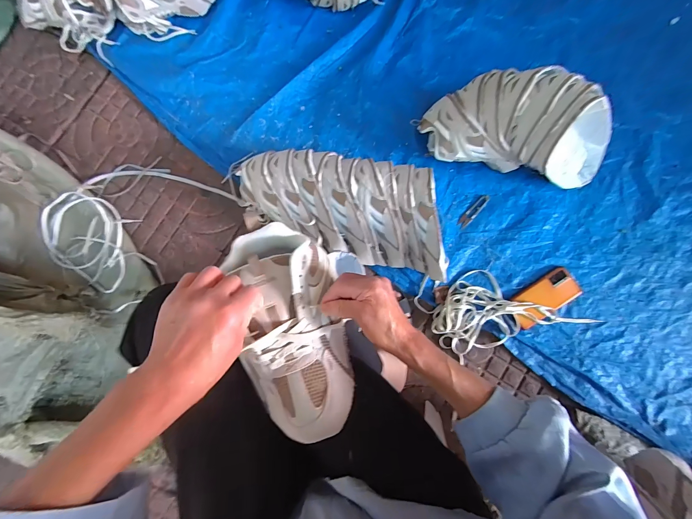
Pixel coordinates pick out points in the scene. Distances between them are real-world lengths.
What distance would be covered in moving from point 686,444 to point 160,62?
1.514 meters

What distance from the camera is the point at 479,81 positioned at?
62.2 centimetres

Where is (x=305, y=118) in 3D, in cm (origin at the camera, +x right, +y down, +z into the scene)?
(-10.2, -36.2, 76.8)

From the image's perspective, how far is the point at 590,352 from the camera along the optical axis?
679 mm

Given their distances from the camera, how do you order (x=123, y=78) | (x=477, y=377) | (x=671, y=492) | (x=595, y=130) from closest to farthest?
(x=477, y=377), (x=671, y=492), (x=595, y=130), (x=123, y=78)

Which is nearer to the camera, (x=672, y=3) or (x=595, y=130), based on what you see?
(x=595, y=130)

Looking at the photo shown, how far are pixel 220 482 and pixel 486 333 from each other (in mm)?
593

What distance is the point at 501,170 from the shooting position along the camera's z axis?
722mm

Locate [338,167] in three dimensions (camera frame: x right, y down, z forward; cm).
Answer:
(-1.5, -17.9, 58.4)

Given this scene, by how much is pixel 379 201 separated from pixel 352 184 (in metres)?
0.062

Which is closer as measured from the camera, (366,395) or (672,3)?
(366,395)

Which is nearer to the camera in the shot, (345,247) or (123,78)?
(345,247)

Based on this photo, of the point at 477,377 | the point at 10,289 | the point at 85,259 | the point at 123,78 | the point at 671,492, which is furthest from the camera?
the point at 123,78

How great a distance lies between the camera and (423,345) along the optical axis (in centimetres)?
31.8

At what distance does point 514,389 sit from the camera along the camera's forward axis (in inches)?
27.03

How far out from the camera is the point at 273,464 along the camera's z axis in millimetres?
333

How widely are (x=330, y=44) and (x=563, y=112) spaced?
1.893 feet

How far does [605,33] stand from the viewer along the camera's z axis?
75.8 centimetres

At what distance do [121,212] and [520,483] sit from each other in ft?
2.961

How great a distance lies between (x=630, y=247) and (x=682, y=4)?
60.6 centimetres

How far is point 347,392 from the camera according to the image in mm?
337

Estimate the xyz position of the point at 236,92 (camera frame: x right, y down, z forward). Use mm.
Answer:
(-283, -431, 773)

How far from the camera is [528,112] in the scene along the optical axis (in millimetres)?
571
